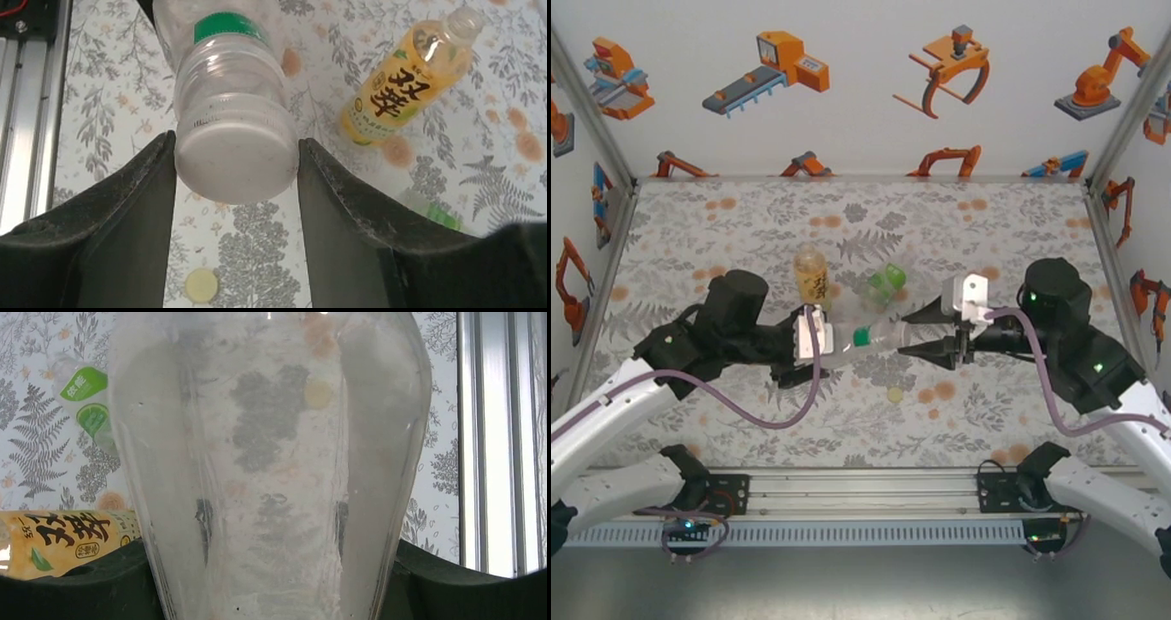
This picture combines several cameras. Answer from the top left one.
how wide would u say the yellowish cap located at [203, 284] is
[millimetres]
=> 30 mm
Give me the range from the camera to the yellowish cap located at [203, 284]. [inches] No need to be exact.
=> 17 in
